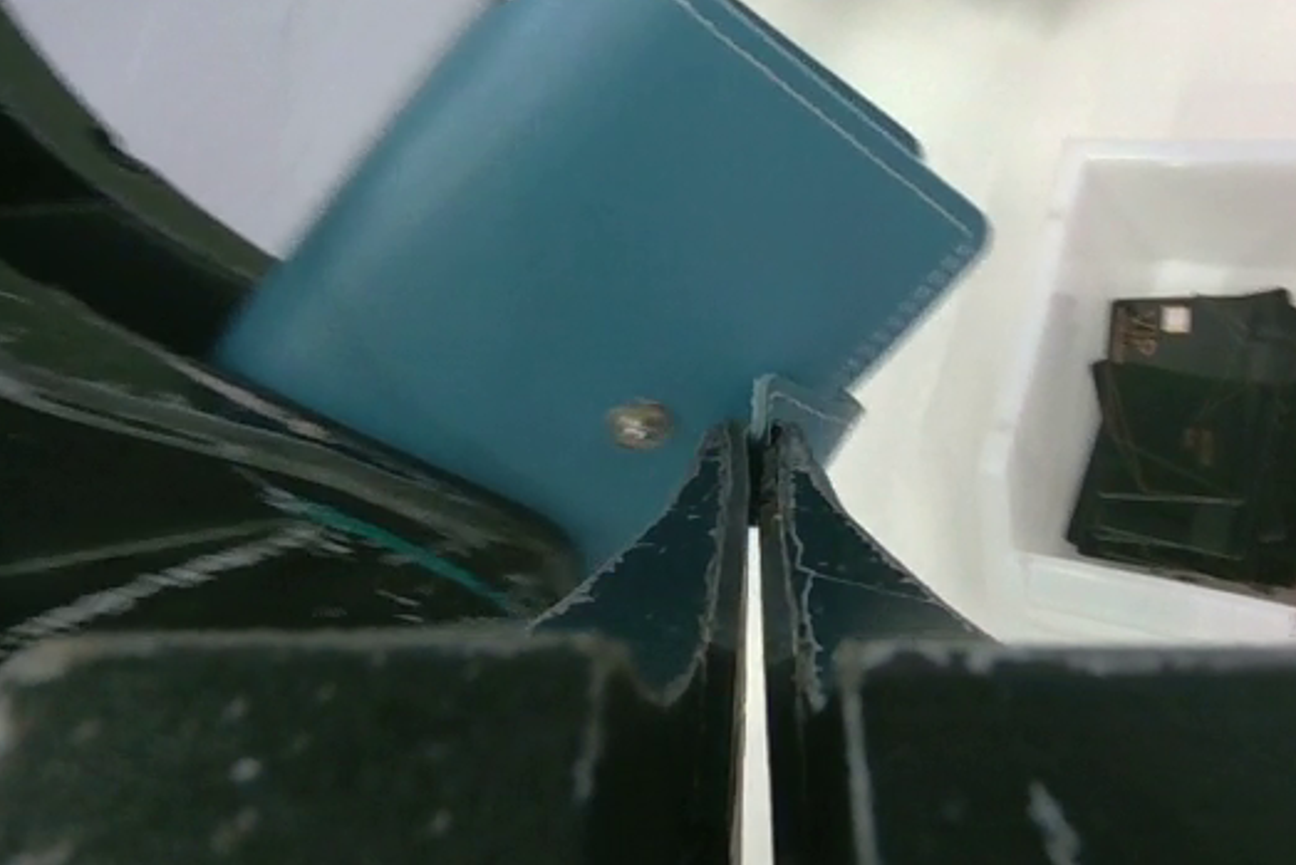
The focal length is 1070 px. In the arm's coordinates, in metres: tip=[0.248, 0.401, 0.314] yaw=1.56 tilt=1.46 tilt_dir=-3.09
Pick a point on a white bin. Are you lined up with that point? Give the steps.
White bin: at (1185, 219)
Where the gripper would land if it went straight down: (756, 443)
Error right in the picture ≈ 0.060 m
Error up in the picture ≈ 0.200 m
Picture right, in the arm's axes = (cos(yaw), sin(yaw)) = (cos(1.56), sin(1.56)) = (0.011, 1.000)
Picture up, in the arm's axes = (-sin(yaw), cos(yaw)) = (-1.000, 0.011)
Move = error right × picture right + error up × picture up = 0.060 × (0.011, 1.000) + 0.200 × (-1.000, 0.011) = (-0.199, 0.062) m
Goal = tip + move = (0.248, 0.401) + (-0.199, 0.062) = (0.049, 0.463) m
Distance to move = √((-0.199)² + 0.062²) = 0.208 m
Lined up (within 0.02 m)? 0.208 ≥ 0.02, so no
